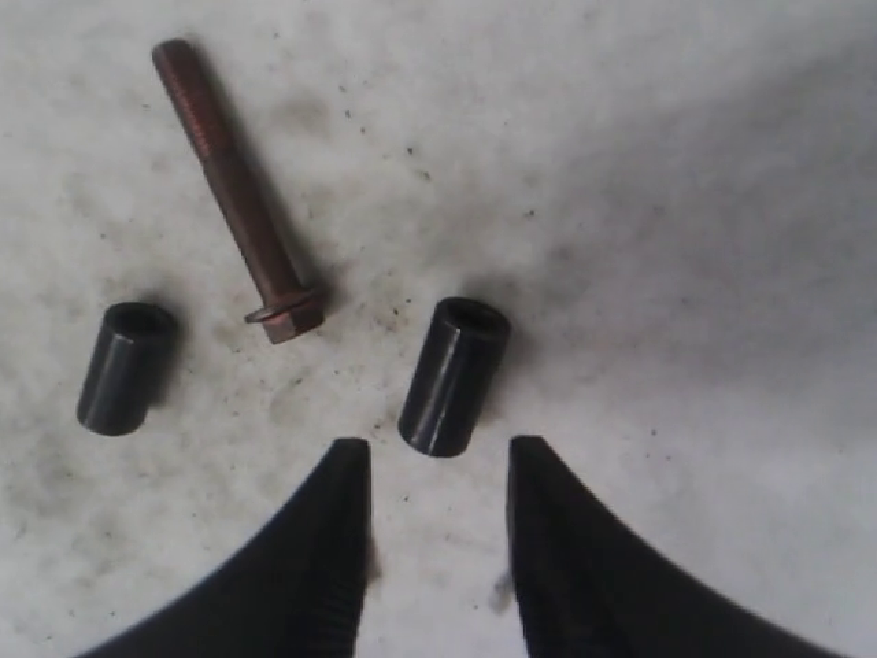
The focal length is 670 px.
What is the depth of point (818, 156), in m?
0.129
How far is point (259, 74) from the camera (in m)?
0.157
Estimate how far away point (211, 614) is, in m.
0.066
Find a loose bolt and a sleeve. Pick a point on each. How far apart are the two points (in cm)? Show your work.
Loose bolt: pixel (235, 193), depth ≈ 15.8 cm
Sleeve: pixel (455, 373), depth ≈ 14.9 cm
Difference in the image plane ≈ 6.6 cm
Depth difference = 15.8 - 14.9 = 0.9 cm
Straight-line distance = sqrt(difference in the image plane^2 + depth difference^2) = sqrt(6.6^2 + 0.9^2) = 6.7 cm
